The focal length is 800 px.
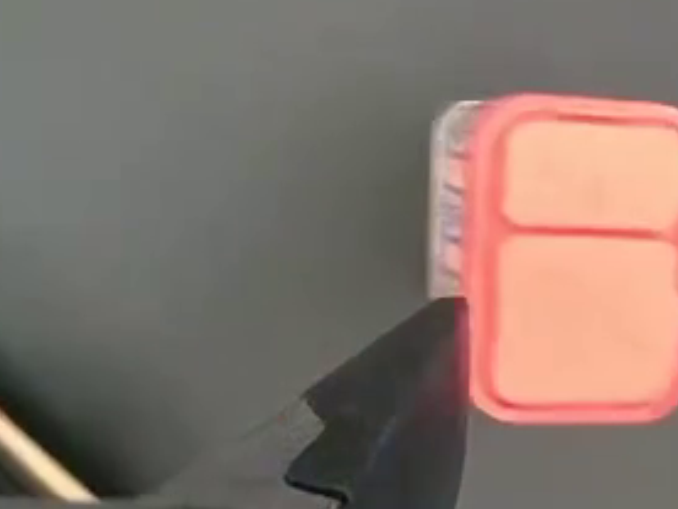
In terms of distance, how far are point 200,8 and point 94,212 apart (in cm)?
6.3

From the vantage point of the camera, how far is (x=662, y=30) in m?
0.223

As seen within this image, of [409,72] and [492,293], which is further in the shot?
[409,72]

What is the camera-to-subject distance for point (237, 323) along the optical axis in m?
0.243

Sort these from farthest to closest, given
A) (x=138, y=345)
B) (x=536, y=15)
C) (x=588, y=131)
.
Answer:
(x=138, y=345)
(x=536, y=15)
(x=588, y=131)

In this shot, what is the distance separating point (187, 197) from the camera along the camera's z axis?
23.6 centimetres

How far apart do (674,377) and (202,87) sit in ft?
0.483

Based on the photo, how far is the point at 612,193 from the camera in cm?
15.1

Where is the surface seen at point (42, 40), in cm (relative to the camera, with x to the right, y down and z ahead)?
(-7.6, -5.7, 22.9)

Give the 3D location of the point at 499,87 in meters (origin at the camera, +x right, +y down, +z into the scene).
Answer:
(0.047, -0.049, 0.228)

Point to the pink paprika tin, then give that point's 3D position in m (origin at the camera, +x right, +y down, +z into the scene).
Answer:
[573,259], at (0.046, 0.001, 0.153)

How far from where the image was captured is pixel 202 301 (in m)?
0.242

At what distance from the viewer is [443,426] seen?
0.091 m

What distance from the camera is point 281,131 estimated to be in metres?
0.232

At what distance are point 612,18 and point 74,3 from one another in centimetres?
14.9

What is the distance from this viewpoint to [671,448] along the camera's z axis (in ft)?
0.816

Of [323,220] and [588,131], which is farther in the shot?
[323,220]

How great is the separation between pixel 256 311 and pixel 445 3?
0.341 feet
